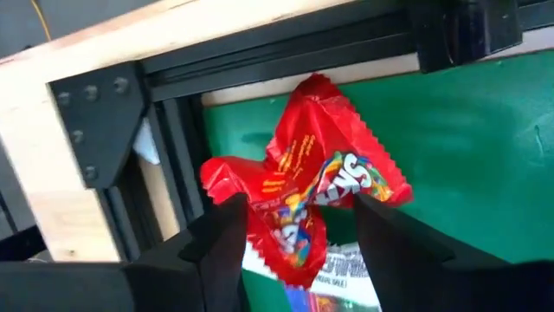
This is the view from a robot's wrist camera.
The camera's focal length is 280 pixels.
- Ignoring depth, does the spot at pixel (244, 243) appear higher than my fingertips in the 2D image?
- no
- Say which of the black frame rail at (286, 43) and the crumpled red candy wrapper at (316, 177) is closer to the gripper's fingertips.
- the crumpled red candy wrapper
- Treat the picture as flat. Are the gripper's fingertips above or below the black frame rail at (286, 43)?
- below
